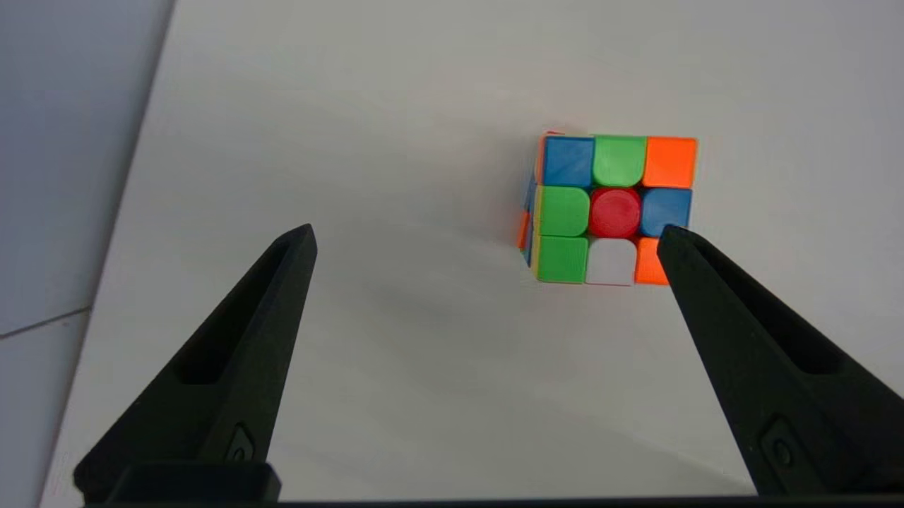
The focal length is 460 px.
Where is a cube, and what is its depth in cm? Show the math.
Position in the image: (610, 184)
Endpoints: (603, 284), (609, 135)
Apparent size = √((609 − 603)² + (284 − 135)²) = 149 px
True size ≈ 5.5 cm
Distance from the camera = focal length × true size / apparent size = 460 × 5.5 / 149 = 17.0 cm
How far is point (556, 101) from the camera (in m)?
0.218
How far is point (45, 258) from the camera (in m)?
0.215
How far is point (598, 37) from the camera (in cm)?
21.2
